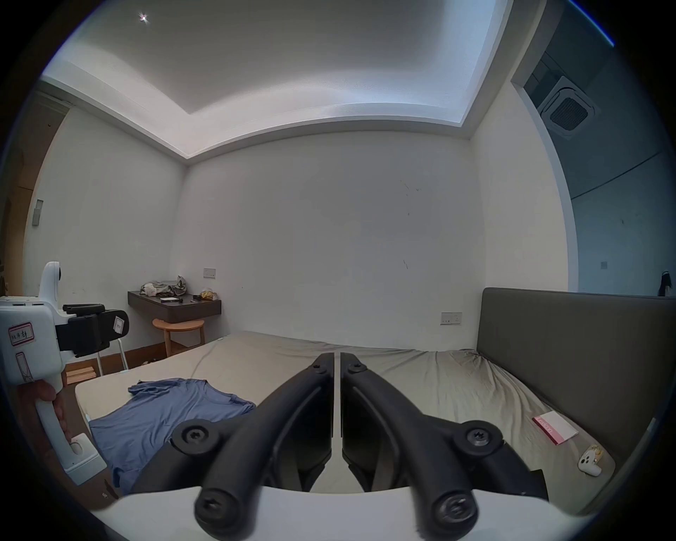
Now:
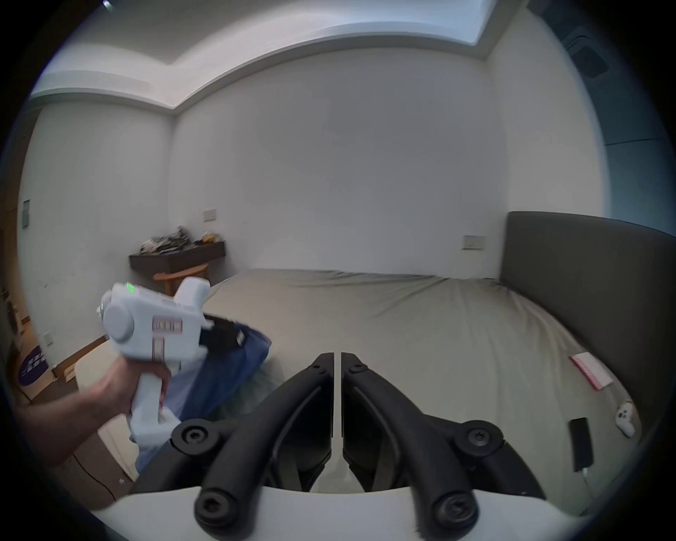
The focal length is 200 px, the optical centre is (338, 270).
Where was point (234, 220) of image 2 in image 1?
[232, 282]
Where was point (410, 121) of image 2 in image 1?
[398, 207]
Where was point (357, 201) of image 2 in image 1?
[346, 281]
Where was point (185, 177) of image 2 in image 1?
[190, 230]
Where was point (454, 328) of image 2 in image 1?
[423, 400]
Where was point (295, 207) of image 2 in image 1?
[290, 281]
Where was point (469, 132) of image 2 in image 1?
[450, 215]
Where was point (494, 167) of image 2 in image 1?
[472, 246]
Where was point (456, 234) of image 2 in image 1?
[435, 311]
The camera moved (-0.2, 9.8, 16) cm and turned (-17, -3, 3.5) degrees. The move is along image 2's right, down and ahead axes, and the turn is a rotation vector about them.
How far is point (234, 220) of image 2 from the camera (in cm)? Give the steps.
In image 1: (232, 282)
Lens distortion: too large to triangulate
Depth: about 153.8 cm
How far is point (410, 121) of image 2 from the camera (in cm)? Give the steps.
In image 1: (398, 207)
Lens distortion: too large to triangulate
Depth: about 105.6 cm
